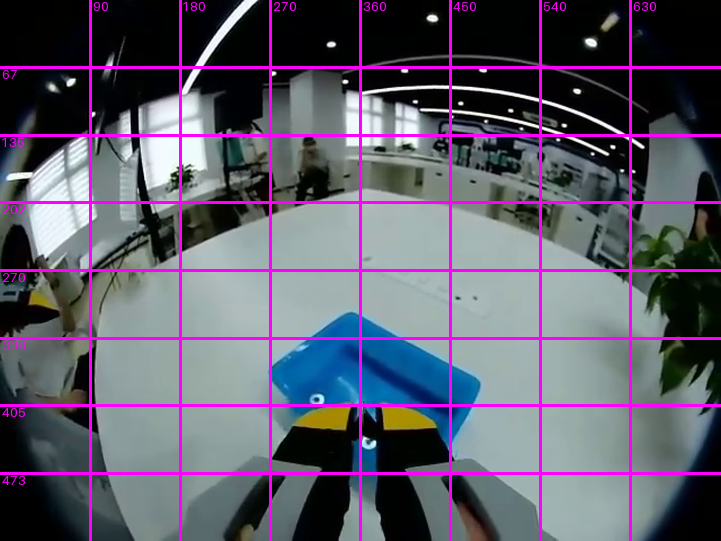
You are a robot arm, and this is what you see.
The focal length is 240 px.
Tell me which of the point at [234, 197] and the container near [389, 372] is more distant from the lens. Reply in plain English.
I think the point at [234, 197].
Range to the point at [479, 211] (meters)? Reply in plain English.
Maybe 2.11 m.
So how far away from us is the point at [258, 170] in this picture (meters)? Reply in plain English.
Somewhere near 1.95 m.
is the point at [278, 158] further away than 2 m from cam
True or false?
true
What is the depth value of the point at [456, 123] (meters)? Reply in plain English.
The camera is 4.67 m from the point at [456, 123].
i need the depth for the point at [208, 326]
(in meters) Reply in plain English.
Somewhere near 0.32 m.
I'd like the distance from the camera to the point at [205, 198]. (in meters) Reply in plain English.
About 1.54 m from the camera.
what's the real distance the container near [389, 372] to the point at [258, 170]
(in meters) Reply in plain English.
It's about 2.35 m.
